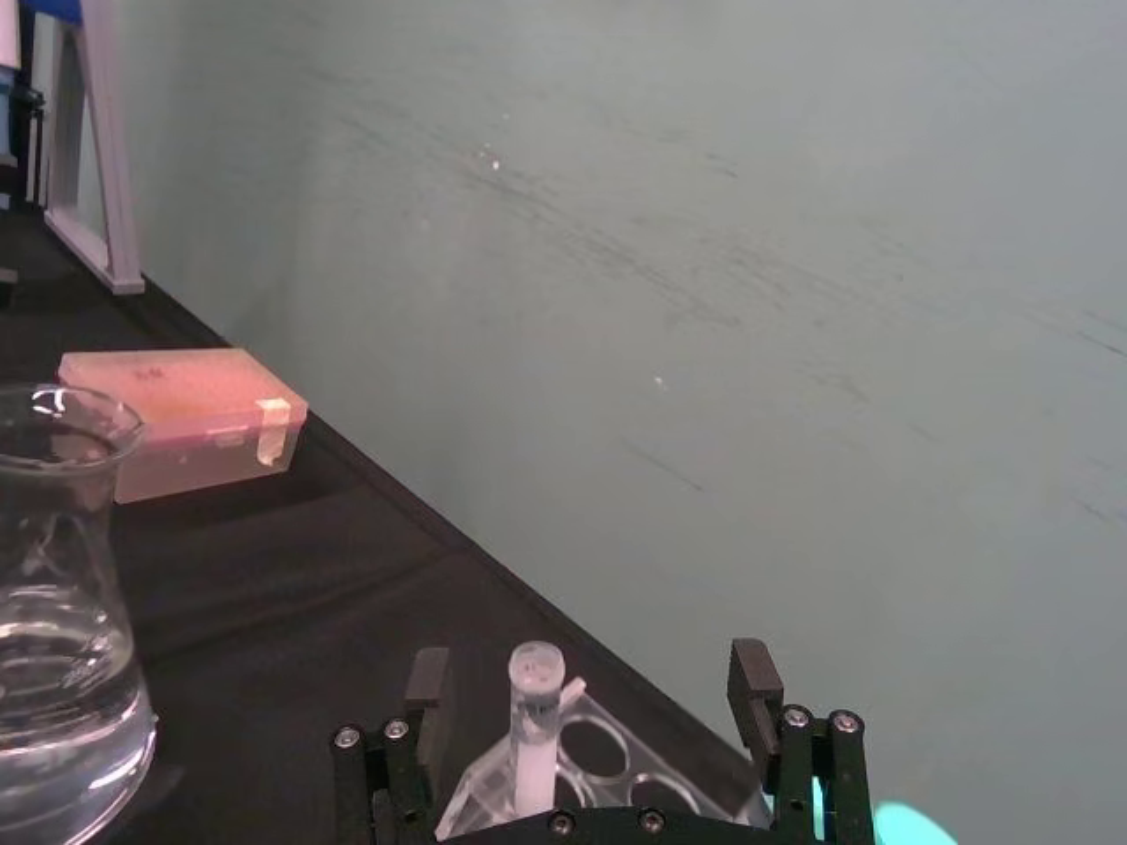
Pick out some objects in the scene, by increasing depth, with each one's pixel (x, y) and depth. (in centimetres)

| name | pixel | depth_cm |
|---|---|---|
| glass beaker | [78, 720] | 21.9 |
| clear plastic tube | [536, 669] | 22.2 |
| pink plastic box | [212, 416] | 40.5 |
| white metal frame | [85, 55] | 52.9 |

